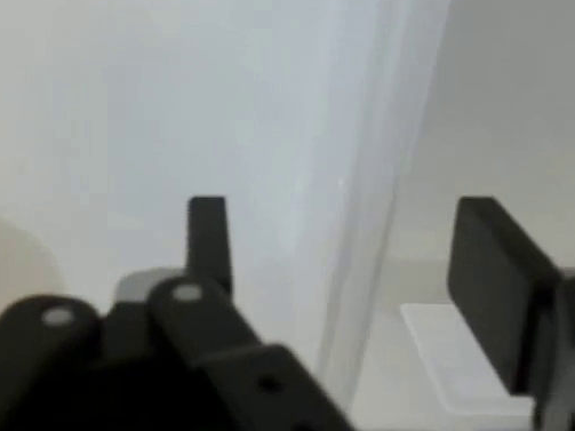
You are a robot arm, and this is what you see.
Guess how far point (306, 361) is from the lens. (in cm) ~30 centimetres.
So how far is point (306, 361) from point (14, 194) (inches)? ~5 inches.
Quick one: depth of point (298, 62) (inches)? ~10 inches.
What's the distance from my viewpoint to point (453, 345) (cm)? ~27 centimetres.
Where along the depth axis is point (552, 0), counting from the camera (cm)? ~25 centimetres.
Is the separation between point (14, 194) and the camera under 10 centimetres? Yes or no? No.
